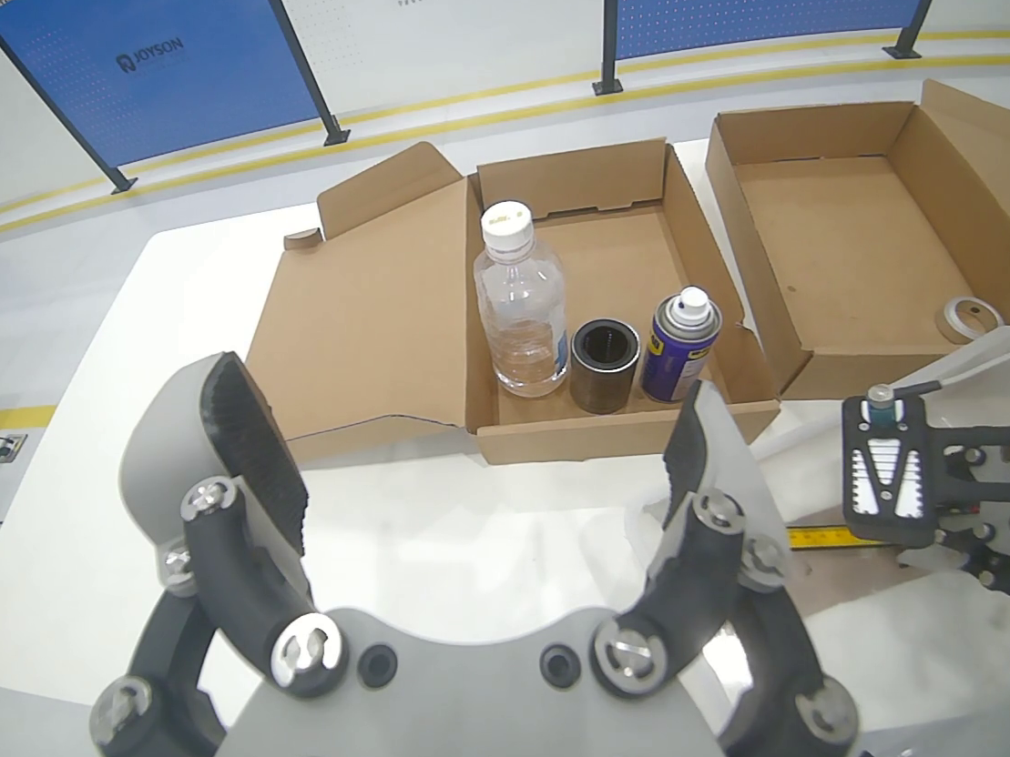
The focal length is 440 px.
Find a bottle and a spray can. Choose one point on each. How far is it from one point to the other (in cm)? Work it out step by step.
Bottle: at (522, 314), depth ~ 30.7 cm
Spray can: at (678, 347), depth ~ 29.6 cm
Difference in the image plane ~ 10.8 cm
Depth difference = 30.7 - 29.6 = 1.1 cm
Total distance = sqrt(difference in the image plane**2 + depth difference**2) = sqrt(10.8**2 + 1.1**2) = 10.9 cm
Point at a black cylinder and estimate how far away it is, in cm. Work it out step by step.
Position in the image: (604, 364)
Opposite edges: (570, 364), (636, 369)
Apparent span = sqrt((636 - 570)**2 + (369 - 364)**2) = 66 px
Physical span ~ 4.7 cm
Distance = focal length * physical span / apparent span = 440 * 4.7 / 66 = 31.3 cm
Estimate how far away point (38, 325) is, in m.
1.977
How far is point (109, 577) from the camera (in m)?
0.375
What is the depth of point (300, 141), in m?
2.417
